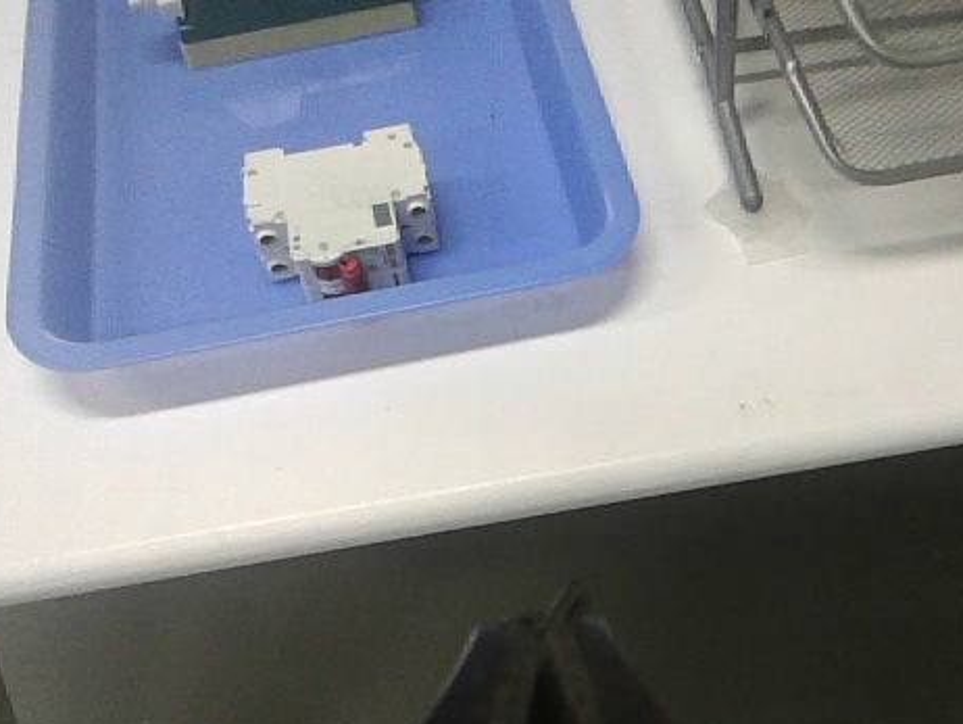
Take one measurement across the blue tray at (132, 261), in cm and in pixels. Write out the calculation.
Actual size ≈ 26.5 cm
Edge pixels: (17, 184), (630, 184)
Apparent size = 630 − 17 = 613 px
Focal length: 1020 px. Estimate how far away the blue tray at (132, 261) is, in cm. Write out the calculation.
Depth = focal length × actual size / apparent size = 1020 × 26.5 / 613 = 44.1 cm
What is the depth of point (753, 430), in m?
0.40
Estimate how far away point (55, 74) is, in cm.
48.9
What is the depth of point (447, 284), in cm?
40.9
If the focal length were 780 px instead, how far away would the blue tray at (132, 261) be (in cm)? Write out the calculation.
Depth = focal length × actual size / apparent size = 780 × 26.5 / 613 = 33.7 cm
